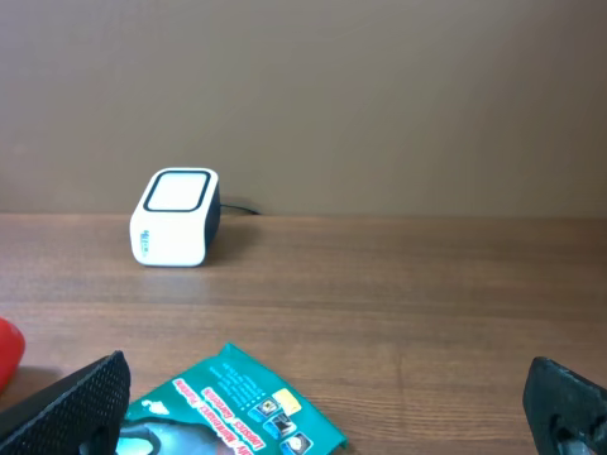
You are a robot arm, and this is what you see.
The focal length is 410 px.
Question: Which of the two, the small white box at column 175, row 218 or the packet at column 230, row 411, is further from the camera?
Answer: The small white box

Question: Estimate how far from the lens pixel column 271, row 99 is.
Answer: Approx. 22.6 inches

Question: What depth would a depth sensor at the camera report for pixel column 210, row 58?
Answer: Approx. 21.9 inches

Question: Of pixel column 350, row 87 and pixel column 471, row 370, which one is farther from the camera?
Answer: Pixel column 350, row 87

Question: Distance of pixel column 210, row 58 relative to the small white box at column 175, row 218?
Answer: Approx. 8.9 inches

